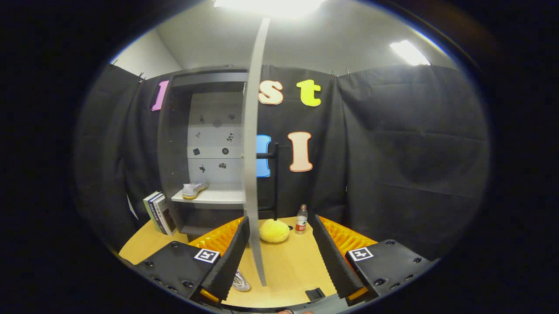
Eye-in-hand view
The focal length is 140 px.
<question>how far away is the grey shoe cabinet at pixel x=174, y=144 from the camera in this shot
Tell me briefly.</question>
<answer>507 millimeters, roughly.</answer>
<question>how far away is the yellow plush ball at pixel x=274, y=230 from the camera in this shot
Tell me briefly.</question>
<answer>654 millimeters, roughly.</answer>
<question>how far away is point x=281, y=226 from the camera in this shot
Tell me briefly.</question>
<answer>693 millimeters, roughly.</answer>
